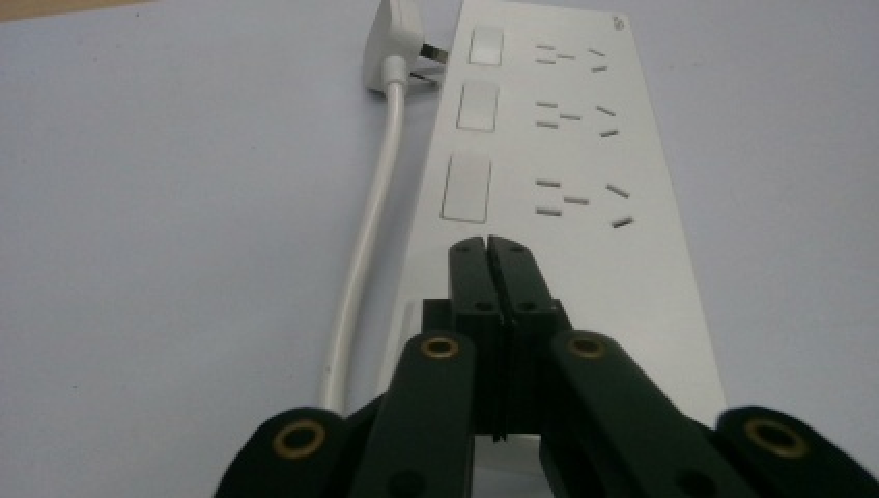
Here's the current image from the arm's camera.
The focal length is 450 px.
Prompt: Would a robot be mistaken if it reported that the white plug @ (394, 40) appears left of the power strip in the camera image?
Options: yes | no
Response: no

Prompt: Which would a vertical shutter slit moving right-to-left across the frame expose last, the white plug or the power strip?
Options: the power strip | the white plug
Response: the white plug

Prompt: If the photo were flipped upside down, which of the power strip or the white plug would end up nearer the top edge?
Options: the white plug | the power strip
Response: the power strip

